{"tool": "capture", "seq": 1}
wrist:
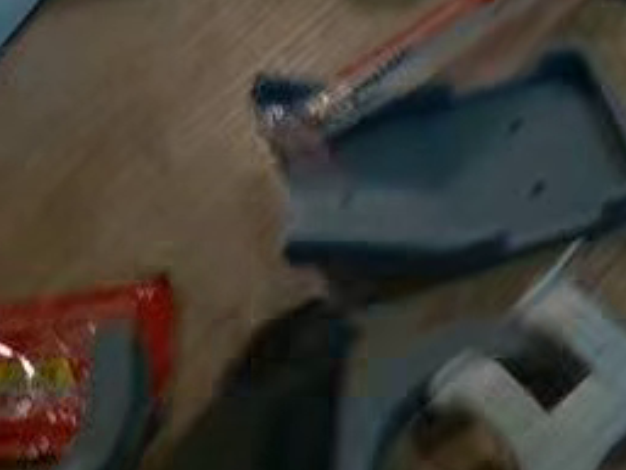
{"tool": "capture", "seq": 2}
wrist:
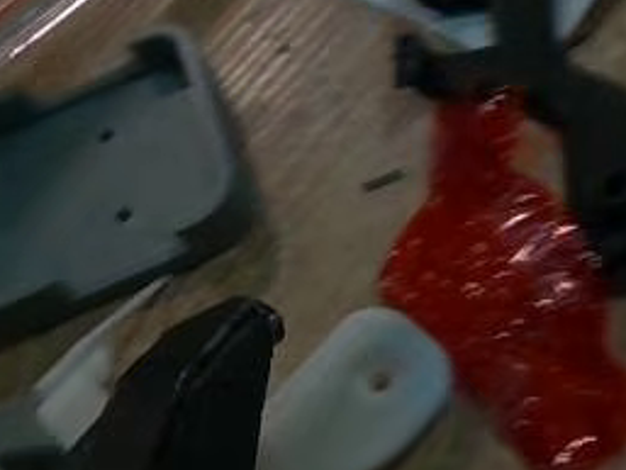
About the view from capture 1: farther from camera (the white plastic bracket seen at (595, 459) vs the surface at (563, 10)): The surface at (563, 10).
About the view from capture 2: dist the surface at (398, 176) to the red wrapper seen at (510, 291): 35 mm.
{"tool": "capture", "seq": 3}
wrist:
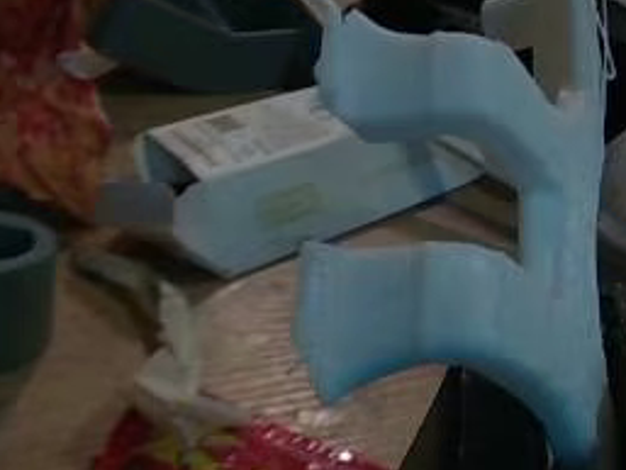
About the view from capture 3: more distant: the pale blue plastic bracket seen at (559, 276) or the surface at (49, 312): The surface at (49, 312).
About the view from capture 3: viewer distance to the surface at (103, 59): 382 mm.
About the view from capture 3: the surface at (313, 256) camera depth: 76 mm.
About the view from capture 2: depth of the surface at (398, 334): 162 mm.
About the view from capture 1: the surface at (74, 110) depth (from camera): 281 mm.
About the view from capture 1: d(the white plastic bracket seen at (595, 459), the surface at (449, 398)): 33 mm.
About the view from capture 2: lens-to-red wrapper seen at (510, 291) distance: 165 mm.
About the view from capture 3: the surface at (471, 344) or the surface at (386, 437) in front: The surface at (471, 344).
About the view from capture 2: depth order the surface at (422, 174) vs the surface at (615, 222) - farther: The surface at (422, 174).
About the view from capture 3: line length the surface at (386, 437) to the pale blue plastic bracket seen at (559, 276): 183 mm.
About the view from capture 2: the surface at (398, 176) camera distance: 188 mm.
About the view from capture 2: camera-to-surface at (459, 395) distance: 165 mm.
